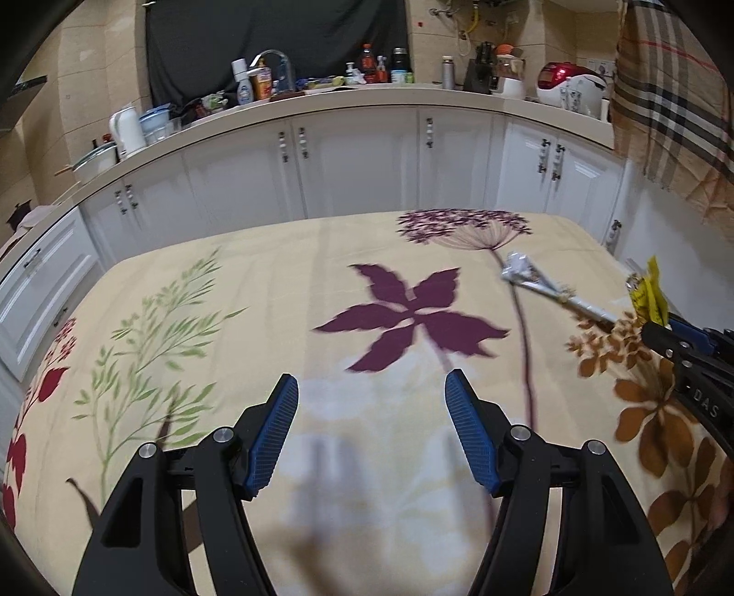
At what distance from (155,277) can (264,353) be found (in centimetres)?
23.5

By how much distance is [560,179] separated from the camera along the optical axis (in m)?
0.64

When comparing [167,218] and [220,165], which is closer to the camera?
[220,165]

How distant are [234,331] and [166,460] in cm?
15.3

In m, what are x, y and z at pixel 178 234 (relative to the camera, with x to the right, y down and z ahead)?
(-0.816, -0.312, 0.955)

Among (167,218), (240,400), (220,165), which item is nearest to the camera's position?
(240,400)

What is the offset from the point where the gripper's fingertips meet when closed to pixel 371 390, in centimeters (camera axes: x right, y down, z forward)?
(0.1, 1.5, 3.4)

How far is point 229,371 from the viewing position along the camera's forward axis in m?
0.18

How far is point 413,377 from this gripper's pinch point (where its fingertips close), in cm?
4.7

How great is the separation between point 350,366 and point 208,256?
246mm

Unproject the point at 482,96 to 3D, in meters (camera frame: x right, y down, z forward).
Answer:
(0.397, -0.755, 0.737)

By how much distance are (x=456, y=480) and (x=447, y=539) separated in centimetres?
3.3

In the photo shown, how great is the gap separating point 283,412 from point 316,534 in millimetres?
72

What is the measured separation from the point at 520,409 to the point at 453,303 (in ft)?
0.32

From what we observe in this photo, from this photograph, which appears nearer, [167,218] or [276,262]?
[276,262]

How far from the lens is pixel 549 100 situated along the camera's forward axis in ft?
2.19

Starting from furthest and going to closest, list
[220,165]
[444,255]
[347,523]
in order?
1. [220,165]
2. [444,255]
3. [347,523]

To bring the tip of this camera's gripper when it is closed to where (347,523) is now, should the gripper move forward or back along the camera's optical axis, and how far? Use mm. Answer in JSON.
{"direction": "back", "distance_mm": 23}

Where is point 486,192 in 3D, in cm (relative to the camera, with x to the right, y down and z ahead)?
(47.9, -48.2, 103.3)

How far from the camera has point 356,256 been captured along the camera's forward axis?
0.27 m

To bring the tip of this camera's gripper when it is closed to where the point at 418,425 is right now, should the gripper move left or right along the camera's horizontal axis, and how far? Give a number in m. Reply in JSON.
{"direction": "right", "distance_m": 0.026}

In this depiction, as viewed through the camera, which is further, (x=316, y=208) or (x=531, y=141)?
(x=316, y=208)

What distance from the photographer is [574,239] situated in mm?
278

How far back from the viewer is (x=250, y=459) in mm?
68

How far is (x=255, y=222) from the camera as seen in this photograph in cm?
100.4

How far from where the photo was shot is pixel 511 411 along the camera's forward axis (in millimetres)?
144

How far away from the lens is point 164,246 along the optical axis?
0.97 meters
